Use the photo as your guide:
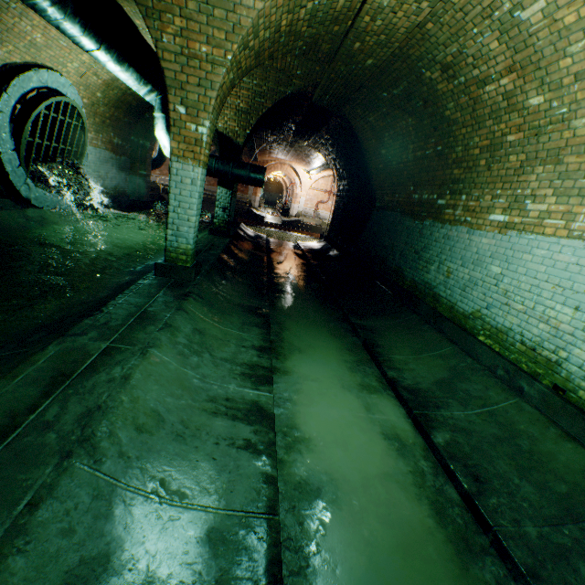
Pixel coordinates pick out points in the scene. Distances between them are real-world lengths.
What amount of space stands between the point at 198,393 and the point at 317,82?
7459 millimetres

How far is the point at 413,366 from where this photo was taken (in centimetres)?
439

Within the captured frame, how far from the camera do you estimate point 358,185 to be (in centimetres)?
1112

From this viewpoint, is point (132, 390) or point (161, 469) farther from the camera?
point (132, 390)

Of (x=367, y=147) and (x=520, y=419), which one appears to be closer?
(x=520, y=419)

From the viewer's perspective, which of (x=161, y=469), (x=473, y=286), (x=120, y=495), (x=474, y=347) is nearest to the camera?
(x=120, y=495)

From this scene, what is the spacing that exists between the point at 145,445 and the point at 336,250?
1095 cm

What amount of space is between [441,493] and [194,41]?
5.64m

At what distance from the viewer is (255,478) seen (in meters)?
2.18

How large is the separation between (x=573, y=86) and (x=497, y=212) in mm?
1638

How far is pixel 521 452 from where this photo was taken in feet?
9.60

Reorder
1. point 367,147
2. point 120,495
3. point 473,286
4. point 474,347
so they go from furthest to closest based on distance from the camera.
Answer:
point 367,147 → point 473,286 → point 474,347 → point 120,495

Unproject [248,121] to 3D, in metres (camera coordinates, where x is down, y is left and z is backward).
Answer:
(-4.84, 1.25, -8.27)

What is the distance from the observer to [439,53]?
4.49 metres

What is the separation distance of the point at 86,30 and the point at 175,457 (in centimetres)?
681

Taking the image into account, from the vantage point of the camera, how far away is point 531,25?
3258mm

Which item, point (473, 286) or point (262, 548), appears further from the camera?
point (473, 286)

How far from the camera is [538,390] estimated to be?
11.1ft

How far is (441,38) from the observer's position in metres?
4.23

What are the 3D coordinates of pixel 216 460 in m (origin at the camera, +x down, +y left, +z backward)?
(1.27, 0.58, -2.22)

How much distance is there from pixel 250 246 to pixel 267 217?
18036mm

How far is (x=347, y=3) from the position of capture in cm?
405

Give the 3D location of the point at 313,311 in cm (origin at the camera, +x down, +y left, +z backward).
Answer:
(40, -46, -621)
